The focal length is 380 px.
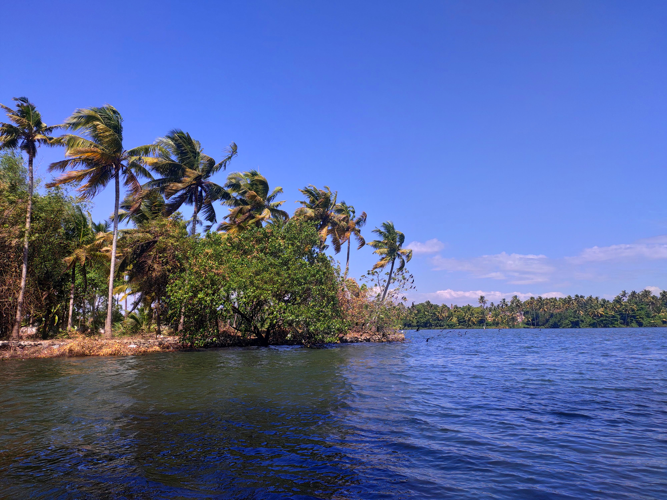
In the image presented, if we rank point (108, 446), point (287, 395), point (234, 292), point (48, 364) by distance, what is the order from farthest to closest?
point (234, 292), point (48, 364), point (287, 395), point (108, 446)

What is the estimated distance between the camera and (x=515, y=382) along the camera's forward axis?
15.3 meters

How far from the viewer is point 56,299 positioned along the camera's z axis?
103 ft

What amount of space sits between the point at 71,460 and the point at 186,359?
51.0 feet

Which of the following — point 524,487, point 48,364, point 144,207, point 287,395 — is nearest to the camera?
point 524,487

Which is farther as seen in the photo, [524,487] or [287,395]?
[287,395]

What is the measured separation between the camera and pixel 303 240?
33.2 metres

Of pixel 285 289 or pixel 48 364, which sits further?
pixel 285 289

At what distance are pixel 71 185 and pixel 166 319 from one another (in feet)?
37.4

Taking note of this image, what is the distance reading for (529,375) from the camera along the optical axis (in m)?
17.2

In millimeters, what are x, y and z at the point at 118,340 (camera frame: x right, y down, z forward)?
(-13242, 5598, 23672)

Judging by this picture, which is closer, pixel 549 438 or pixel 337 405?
pixel 549 438

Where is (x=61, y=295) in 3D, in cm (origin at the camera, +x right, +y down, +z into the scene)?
(-2264, 380, 3197)

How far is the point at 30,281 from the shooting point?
24.2 meters

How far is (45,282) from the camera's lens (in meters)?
28.2

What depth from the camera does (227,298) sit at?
26.5 m

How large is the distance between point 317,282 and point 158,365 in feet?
53.3

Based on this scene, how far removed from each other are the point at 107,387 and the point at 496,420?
39.0ft

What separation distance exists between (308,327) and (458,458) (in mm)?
24011

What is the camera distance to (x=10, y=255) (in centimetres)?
2242

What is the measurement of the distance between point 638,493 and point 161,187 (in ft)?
105

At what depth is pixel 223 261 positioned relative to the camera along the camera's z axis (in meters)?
27.4

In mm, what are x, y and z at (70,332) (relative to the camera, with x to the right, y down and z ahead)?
(-17906, 5632, 26219)
